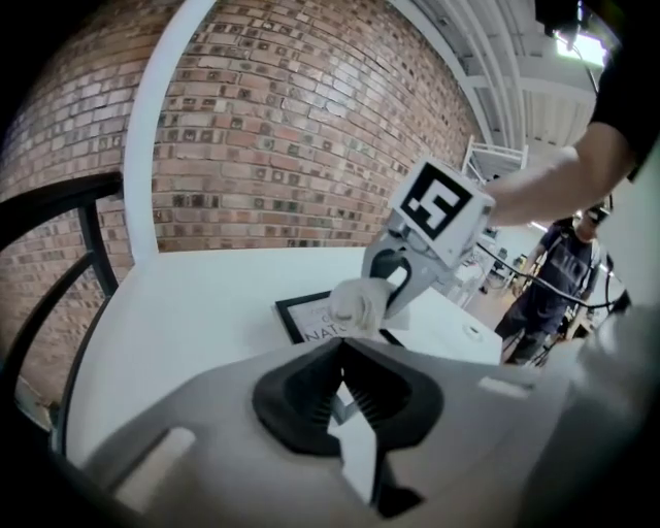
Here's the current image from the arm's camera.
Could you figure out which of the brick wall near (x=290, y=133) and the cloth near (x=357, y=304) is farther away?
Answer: the brick wall
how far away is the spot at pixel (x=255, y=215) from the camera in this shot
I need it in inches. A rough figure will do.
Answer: roughly 23 in
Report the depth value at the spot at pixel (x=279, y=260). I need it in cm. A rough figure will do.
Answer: roughly 39 cm
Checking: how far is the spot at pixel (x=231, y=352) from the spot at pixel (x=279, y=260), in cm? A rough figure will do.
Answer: roughly 26 cm
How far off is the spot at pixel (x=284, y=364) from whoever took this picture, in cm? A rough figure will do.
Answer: roughly 7 cm
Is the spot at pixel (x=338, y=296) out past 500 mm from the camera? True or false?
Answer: false
